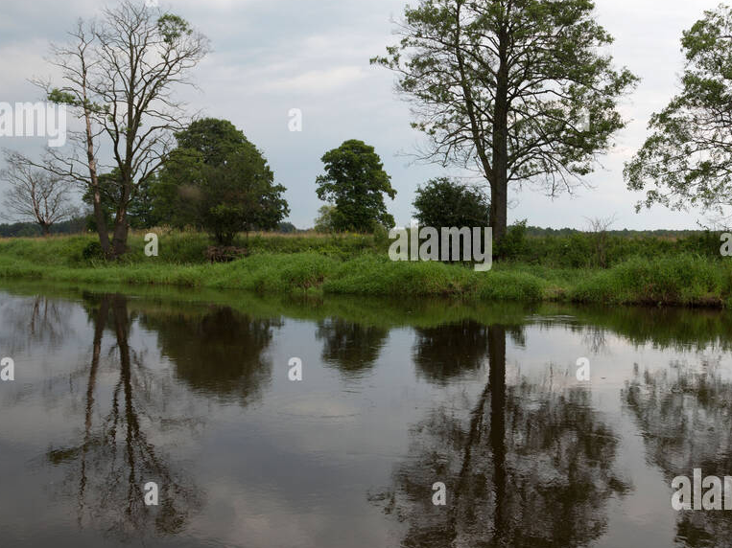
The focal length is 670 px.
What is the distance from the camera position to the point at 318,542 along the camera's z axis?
3.93 meters

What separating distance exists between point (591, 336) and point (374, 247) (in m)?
17.4

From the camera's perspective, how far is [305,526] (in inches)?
164

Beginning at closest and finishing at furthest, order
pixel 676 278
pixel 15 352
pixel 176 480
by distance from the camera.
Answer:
pixel 176 480, pixel 15 352, pixel 676 278

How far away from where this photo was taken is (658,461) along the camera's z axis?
5.22 m

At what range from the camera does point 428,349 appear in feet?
36.8

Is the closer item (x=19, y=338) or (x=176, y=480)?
(x=176, y=480)

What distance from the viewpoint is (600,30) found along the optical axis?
2607 cm

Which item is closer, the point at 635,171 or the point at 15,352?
the point at 15,352

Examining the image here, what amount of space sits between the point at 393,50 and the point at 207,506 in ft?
84.3

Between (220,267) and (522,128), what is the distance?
13728 millimetres

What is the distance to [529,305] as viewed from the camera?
1927 cm

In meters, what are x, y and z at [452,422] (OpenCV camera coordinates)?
(0.86, 1.46, 6.52)

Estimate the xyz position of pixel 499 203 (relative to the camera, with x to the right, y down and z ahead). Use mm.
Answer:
(5500, -2887, 27260)

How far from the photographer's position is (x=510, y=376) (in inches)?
342

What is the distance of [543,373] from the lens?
8874mm

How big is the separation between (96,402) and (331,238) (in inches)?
1026

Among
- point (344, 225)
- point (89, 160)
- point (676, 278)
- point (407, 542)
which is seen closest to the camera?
point (407, 542)

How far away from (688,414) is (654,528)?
10.3ft

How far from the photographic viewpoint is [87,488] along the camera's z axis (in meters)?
4.99

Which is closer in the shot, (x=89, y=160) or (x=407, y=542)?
(x=407, y=542)

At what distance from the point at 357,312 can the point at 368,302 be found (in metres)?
3.09

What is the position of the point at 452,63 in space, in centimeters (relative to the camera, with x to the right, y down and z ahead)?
(355, -852, 2727)
